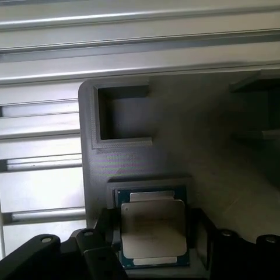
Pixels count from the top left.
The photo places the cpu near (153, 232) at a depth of 145 mm.
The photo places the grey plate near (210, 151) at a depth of 161 mm.
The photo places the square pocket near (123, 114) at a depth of 160 mm.
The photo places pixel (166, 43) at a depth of 167 mm.
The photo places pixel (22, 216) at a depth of 167 mm.
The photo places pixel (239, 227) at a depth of 164 mm.
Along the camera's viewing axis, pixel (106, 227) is 121 mm out.
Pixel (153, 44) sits 167 mm from the camera.
